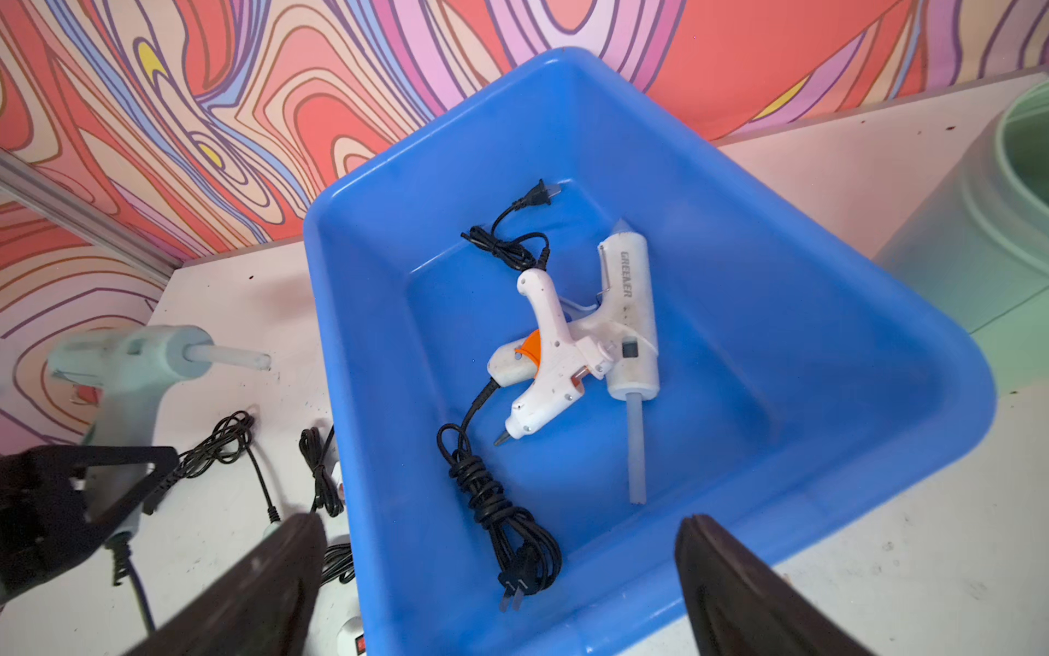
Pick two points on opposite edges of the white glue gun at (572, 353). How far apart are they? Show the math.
True span ~ 12.9 cm
Edge pixels: (505, 345), (657, 365)
Span in pixels = sqrt((657 - 505)**2 + (365 - 345)**2) = 153 px
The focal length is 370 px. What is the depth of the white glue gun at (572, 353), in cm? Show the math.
Depth = focal length * true span / span in pixels = 370 * 12.9 / 153 = 31.2 cm
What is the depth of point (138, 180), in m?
0.523
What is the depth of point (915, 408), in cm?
16.8
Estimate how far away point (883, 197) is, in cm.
33.2
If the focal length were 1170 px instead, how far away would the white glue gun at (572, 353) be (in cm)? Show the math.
Depth = focal length * true span / span in pixels = 1170 * 12.9 / 153 = 98.6 cm
